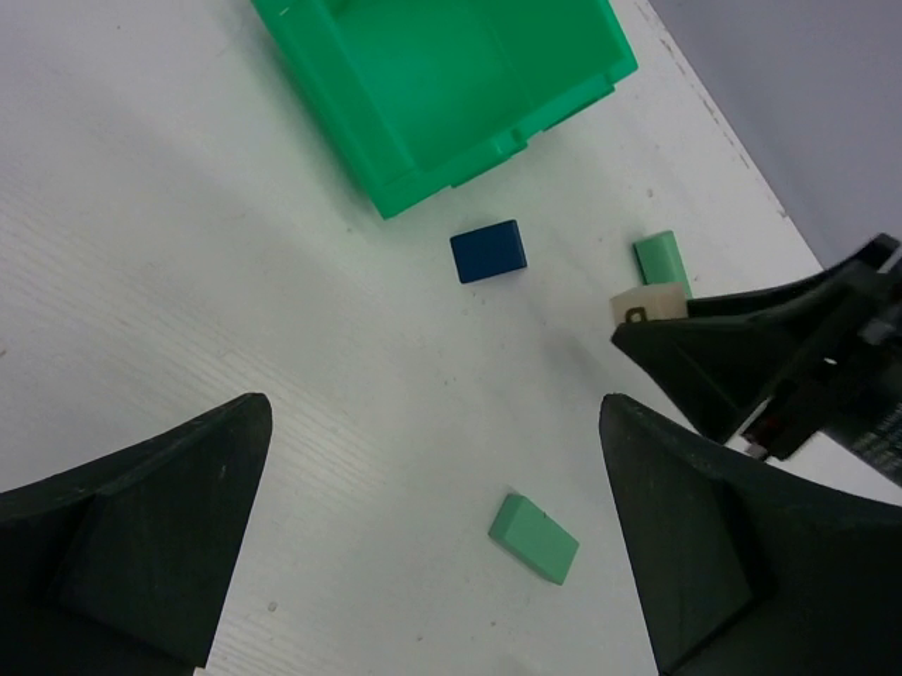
Q1. Suppose a robot drags the beige cube seen at [656, 302] a little to the right. Relative to the image, is that toward the centre or away from the centre?
A1. away from the centre

Q2. If you stuck a marker halfway between the dark blue block seen at [486, 252] and the beige cube seen at [656, 302], which side of the marker would the beige cube seen at [656, 302] be on, left or right?
A2. right

